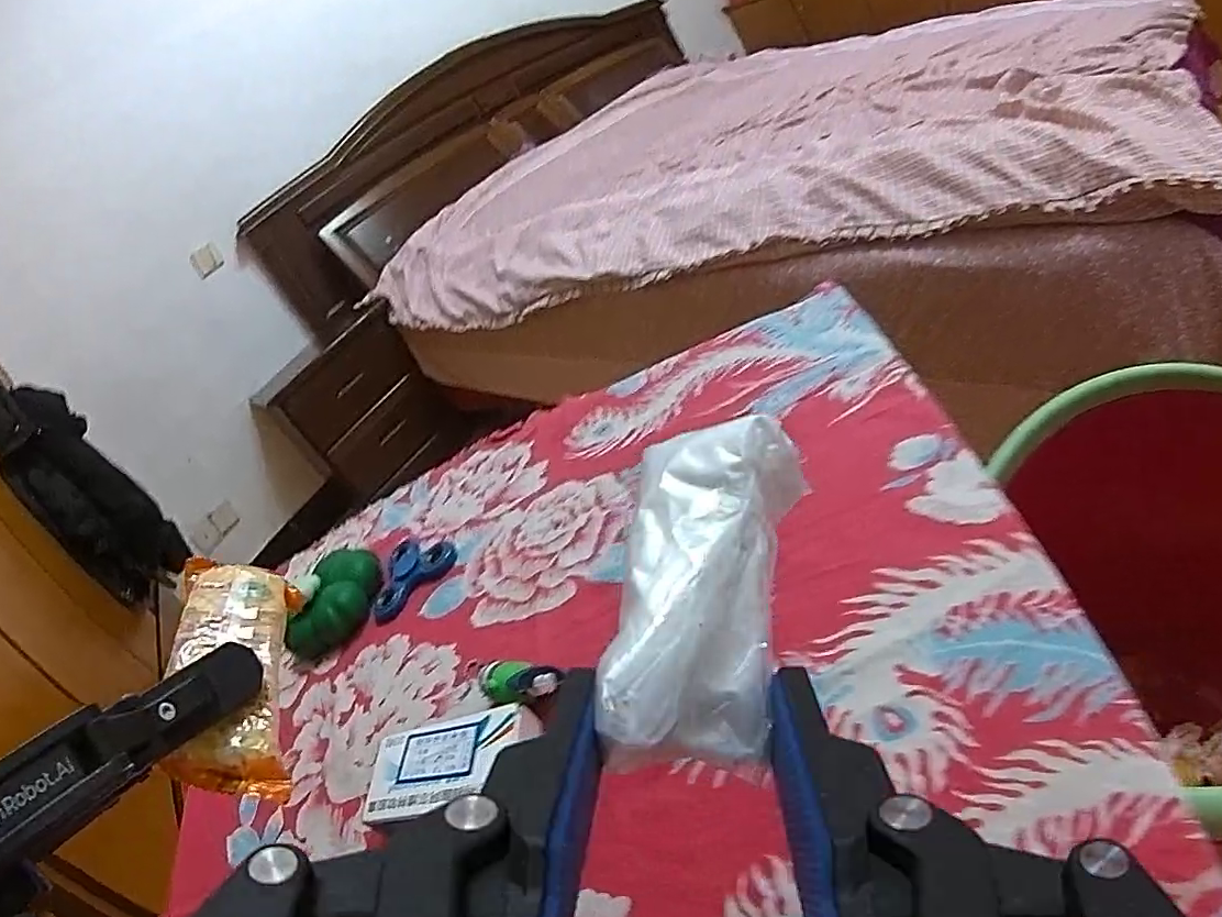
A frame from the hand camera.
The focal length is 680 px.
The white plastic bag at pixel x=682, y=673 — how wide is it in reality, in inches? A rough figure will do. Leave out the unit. 1
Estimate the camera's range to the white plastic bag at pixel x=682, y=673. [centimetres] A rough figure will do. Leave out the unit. 11
